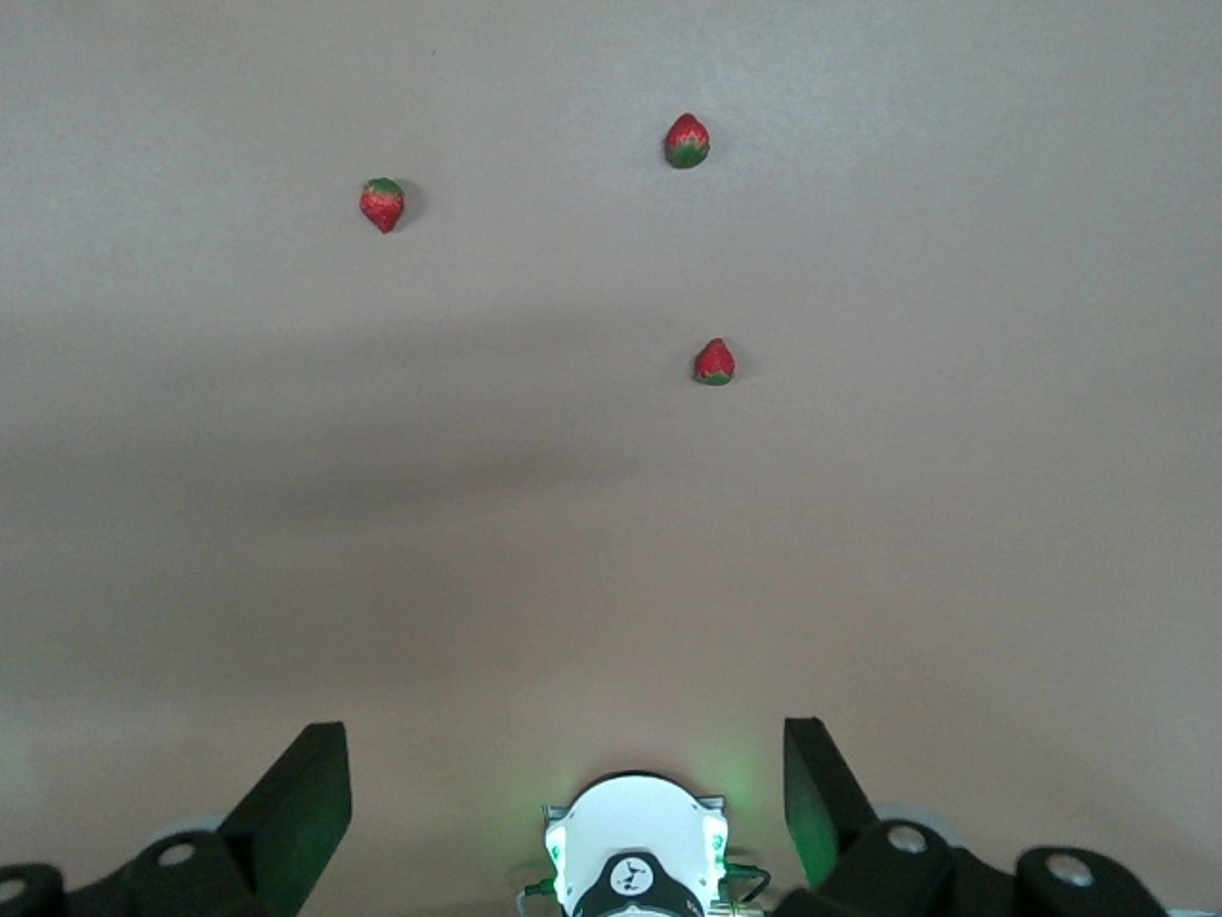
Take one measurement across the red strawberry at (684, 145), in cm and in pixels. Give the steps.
Actual size ~ 3.5 cm
Endpoints: (669, 161), (704, 126)
Apparent size = sqrt((704 - 669)**2 + (161 - 126)**2) = 49 px
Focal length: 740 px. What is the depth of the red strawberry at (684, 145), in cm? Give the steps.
Depth = focal length * actual size / apparent size = 740 * 3.5 / 49 = 52.9 cm
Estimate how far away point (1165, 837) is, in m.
0.782
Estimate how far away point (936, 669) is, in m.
0.714
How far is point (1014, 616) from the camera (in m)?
0.693
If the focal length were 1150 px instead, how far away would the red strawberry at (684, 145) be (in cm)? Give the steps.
Depth = focal length * actual size / apparent size = 1150 * 3.5 / 49 = 82.1 cm
